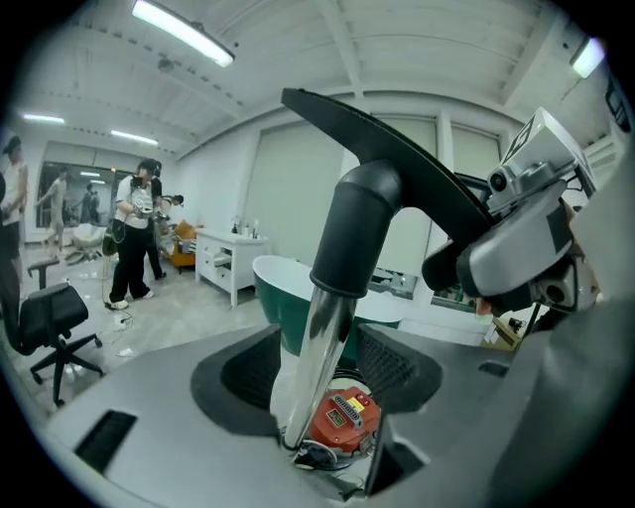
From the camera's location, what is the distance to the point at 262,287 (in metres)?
0.980

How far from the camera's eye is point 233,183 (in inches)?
84.18

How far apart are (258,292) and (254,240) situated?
82.3 cm

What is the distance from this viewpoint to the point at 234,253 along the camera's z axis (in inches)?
57.31

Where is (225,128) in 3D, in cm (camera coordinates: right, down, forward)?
(-178.5, -234.8, 209.5)

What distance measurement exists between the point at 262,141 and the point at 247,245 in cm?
187.3

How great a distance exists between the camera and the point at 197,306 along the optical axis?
4.328 ft

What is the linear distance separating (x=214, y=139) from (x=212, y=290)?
10.545 ft

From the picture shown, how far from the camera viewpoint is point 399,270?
4.807 ft

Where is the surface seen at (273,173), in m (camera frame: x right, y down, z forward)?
(-0.681, -1.160, 2.017)

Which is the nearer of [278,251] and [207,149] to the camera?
[278,251]

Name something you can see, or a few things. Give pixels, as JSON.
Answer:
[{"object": "chrome wand", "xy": [319, 342]}]

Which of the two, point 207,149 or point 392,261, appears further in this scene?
point 207,149

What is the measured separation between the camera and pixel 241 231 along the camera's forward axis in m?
2.001

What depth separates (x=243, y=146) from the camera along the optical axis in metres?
2.072

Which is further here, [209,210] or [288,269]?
[209,210]

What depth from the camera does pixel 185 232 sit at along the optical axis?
2.518 m

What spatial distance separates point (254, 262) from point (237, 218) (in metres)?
1.219
